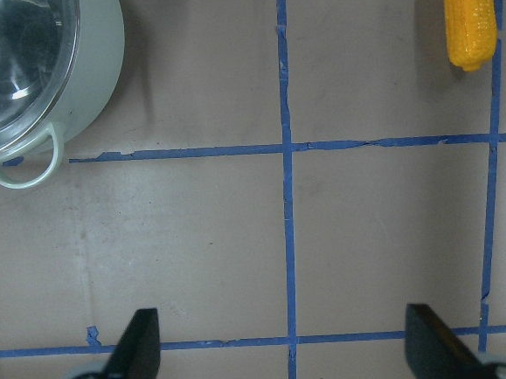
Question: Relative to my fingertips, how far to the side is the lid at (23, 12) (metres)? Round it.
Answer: 0.23 to the left

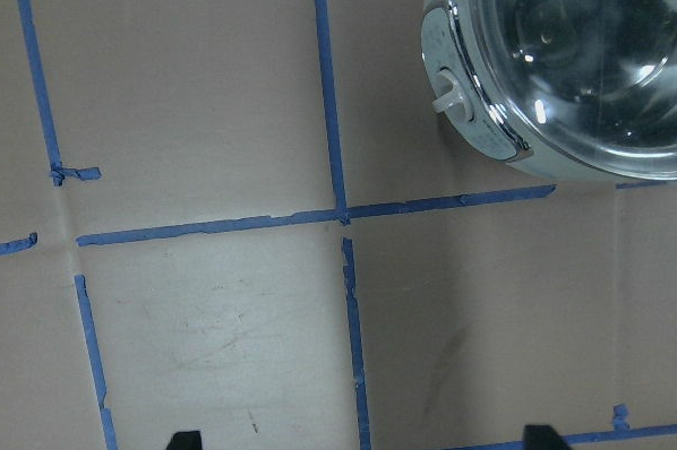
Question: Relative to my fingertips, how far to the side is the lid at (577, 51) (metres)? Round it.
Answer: 0.18 to the right

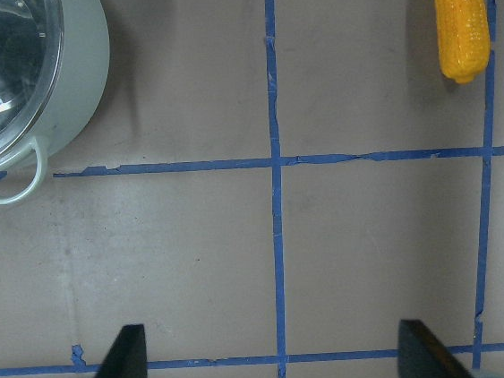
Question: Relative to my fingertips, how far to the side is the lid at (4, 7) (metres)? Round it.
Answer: 0.23 to the left

